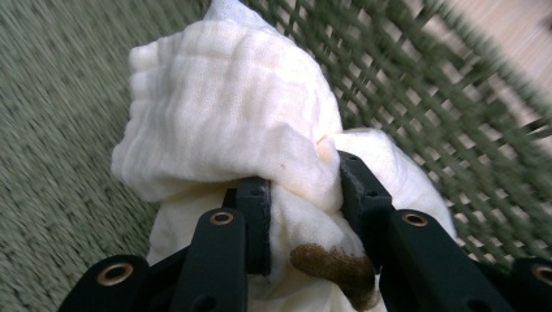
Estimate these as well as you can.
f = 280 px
- Work out how far the spot at pixel (229,181) is from the camera's viewpoint.
A. 1.7 inches
B. 4.0 inches
C. 2.6 inches
D. 1.1 inches
- B.
- Which one is closer up, the spot at pixel (365,248) or the spot at pixel (221,27)?
A. the spot at pixel (221,27)
B. the spot at pixel (365,248)
- B.
- Say whether the spot at pixel (443,237) sits closer to the lens than the white cloth @ (228,117) does.
A. Yes
B. No
- A.
- Looking at this photo, what's the depth of the spot at pixel (456,155)?
A. 1.3 inches
B. 9.7 inches
C. 2.6 inches
D. 5.0 inches
- D.
- Tell me the distance between the camera and the spot at pixel (263,219).
A. 3.1 inches
B. 5.9 inches
C. 1.6 inches
- A.
- How far off is the spot at pixel (522,200) from whoever took this picture?
A. 2.7 inches
B. 4.6 inches
- B.
- I want to know how far the spot at pixel (221,27) is from the white cloth @ (228,117).
A. 0.4 inches
B. 0.8 inches
C. 0.2 inches
D. 1.4 inches
- D.
